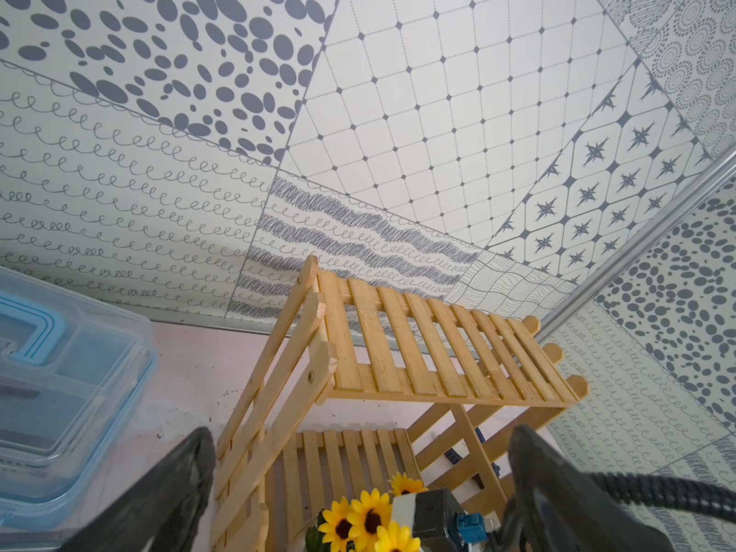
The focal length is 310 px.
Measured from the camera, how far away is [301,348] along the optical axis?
0.713 feet

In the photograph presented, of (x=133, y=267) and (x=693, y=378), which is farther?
(x=693, y=378)

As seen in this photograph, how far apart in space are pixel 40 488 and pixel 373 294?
11.42 inches

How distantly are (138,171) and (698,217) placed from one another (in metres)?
1.010

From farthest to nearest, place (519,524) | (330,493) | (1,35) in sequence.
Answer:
(330,493) > (1,35) > (519,524)

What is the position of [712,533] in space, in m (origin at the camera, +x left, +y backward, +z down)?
(-0.616, -0.578, 0.432)

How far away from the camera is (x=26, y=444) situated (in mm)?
235

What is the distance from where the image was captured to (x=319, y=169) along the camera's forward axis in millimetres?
415

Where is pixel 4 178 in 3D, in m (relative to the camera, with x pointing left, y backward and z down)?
(0.393, -0.322, -0.099)

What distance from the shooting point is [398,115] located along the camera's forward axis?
1.314ft

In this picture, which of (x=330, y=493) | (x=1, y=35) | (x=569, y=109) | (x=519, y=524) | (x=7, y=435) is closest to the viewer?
(x=519, y=524)

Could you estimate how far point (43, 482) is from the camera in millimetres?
234

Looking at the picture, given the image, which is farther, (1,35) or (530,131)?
(530,131)

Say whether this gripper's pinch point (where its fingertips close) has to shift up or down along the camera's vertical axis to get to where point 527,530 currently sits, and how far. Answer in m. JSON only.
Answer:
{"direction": "down", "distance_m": 0.019}

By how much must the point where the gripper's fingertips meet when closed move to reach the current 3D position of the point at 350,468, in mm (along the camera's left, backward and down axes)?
(23, -329, 195)

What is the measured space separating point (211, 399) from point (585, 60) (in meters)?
0.668

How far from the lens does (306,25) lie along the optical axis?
0.315 m

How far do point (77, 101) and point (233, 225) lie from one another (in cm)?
19.2

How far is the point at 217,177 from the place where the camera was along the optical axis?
0.384 m

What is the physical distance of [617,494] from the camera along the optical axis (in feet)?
0.501

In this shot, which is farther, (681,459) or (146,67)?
(681,459)

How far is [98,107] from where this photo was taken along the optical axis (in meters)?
0.308

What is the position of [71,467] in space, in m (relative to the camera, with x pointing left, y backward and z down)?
(0.239, -0.247, 0.144)

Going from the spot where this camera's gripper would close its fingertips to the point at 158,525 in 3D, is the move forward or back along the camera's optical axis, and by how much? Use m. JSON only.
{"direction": "back", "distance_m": 0.025}

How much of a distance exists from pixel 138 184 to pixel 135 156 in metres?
0.034

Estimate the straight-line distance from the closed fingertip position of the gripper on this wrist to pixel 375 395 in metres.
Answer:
0.104

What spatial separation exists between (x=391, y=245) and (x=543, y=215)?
31.1 centimetres
